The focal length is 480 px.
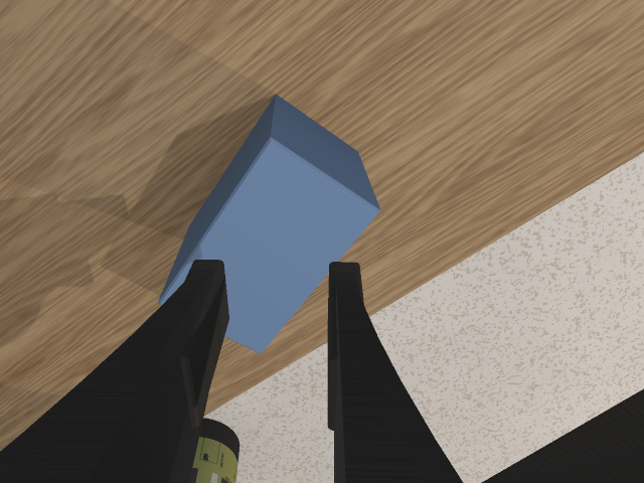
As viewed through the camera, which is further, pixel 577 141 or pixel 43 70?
pixel 577 141

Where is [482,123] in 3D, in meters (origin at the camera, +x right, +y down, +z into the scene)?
(0.077, -0.057, 0.233)

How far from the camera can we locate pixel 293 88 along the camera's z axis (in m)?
0.22

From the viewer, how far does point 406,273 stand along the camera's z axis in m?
0.27

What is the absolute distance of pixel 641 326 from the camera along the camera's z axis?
30.0 centimetres

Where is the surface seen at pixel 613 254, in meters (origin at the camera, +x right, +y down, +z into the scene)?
(0.164, 0.007, 0.273)

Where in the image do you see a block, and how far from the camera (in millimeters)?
(278, 220), 174 millimeters

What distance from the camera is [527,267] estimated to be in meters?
0.27

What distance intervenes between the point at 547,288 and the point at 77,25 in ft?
0.90

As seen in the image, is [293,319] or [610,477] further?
[610,477]

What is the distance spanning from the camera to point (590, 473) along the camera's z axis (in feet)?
5.11

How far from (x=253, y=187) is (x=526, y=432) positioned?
28.6cm

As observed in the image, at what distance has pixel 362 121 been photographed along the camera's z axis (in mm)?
229

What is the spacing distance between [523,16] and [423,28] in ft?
0.14

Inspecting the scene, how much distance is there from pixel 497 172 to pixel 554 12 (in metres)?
0.07

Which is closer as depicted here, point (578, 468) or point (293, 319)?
point (293, 319)

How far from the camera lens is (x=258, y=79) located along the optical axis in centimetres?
21.7

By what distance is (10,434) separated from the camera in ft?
1.03
